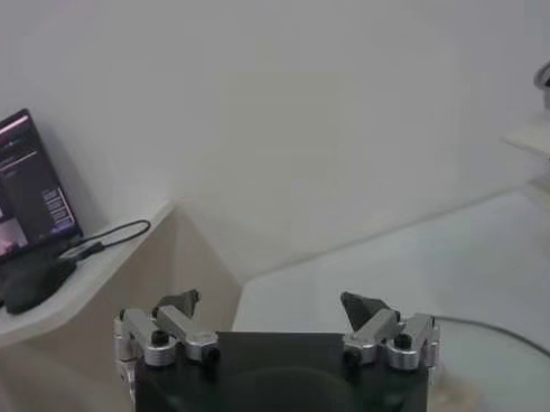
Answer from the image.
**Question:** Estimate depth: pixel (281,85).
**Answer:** 614 mm

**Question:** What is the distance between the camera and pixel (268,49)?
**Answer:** 598 mm

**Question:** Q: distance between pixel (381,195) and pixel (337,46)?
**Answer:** 257 mm

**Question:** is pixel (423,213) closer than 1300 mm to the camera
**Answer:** yes

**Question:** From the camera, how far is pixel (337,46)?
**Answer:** 585 mm

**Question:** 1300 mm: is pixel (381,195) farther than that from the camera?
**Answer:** no

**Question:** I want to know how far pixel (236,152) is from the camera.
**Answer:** 659 mm

